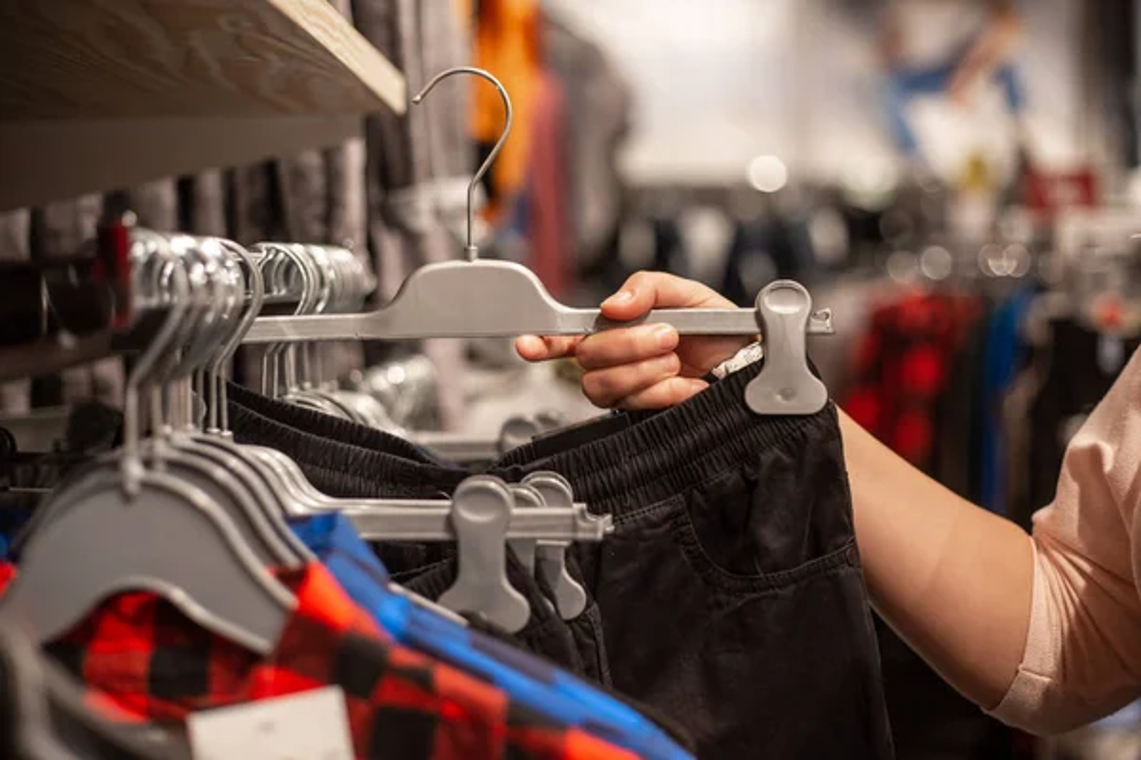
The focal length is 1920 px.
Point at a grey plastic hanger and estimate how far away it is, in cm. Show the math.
Position in the image: (531, 306)
Edges: (263, 318), (828, 329)
Size in the image = √((828 − 263)² + (329 − 318)²) = 565 px
Actual size ≈ 30.0 cm
Distance = focal length × actual size / size in the image = 1920 × 30.0 / 565 = 101.9 cm
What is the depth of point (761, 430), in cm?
100.1
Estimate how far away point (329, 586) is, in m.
0.824
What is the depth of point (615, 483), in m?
1.008
